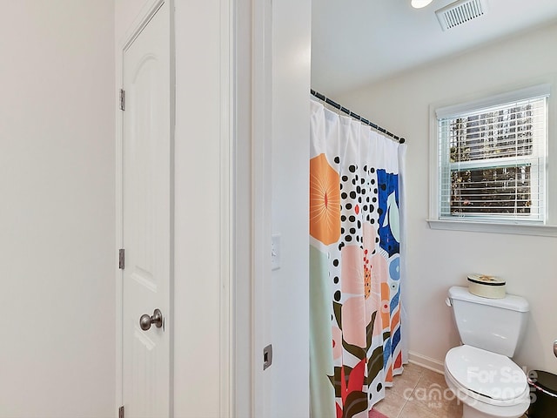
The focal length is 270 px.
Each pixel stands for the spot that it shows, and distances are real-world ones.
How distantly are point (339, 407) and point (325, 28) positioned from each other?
213 centimetres

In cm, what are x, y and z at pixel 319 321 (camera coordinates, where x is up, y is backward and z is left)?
(-52, -124, -19)

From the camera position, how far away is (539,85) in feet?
5.60

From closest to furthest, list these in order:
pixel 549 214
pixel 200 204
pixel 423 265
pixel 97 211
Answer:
pixel 200 204 → pixel 97 211 → pixel 549 214 → pixel 423 265

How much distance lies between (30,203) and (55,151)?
0.72 feet

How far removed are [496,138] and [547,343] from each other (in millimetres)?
1357

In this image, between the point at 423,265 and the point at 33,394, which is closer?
the point at 33,394

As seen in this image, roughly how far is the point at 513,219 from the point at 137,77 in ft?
7.64

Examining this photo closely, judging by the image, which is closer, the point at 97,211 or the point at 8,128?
the point at 8,128

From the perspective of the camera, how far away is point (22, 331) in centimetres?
103

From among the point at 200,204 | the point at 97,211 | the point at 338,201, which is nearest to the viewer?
the point at 200,204

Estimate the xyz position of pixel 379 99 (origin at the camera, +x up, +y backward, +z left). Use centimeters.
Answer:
(96, -238, -88)

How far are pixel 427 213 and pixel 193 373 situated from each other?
2.07m

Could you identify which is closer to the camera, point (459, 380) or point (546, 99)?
point (459, 380)

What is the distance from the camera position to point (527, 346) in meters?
1.74

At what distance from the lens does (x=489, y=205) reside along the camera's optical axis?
6.29 feet

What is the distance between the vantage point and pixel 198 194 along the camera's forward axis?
65 cm

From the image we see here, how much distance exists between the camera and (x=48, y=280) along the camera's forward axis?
3.52 ft

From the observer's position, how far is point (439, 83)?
81.9 inches

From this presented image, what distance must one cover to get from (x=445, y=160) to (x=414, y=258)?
81 centimetres

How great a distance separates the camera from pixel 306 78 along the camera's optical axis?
0.94m

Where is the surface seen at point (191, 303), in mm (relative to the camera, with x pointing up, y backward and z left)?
(-237, -679, 220)

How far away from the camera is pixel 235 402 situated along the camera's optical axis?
0.57 metres
